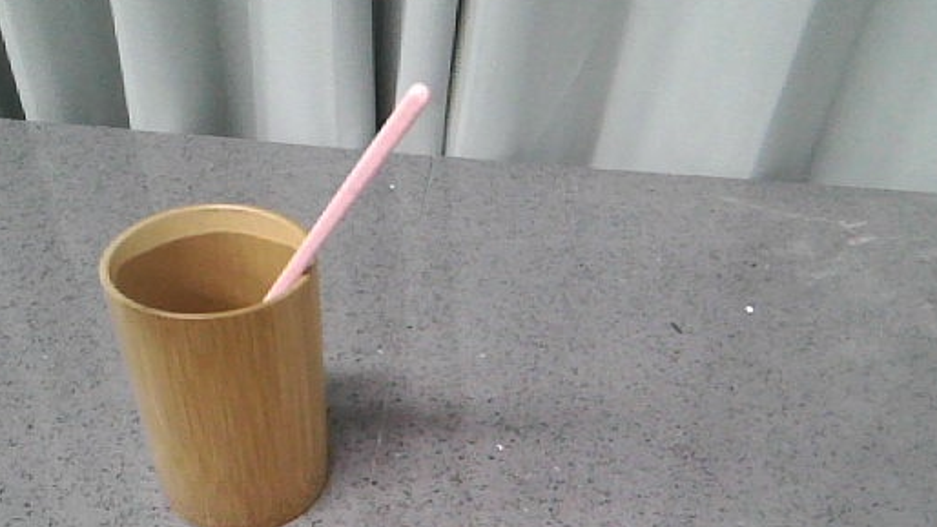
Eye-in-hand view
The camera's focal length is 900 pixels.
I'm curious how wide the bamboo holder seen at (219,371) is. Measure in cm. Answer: about 7.7 centimeters
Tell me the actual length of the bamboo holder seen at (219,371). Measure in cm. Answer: about 14.8 centimeters
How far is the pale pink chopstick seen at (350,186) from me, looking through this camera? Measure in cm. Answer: about 31.8 centimeters
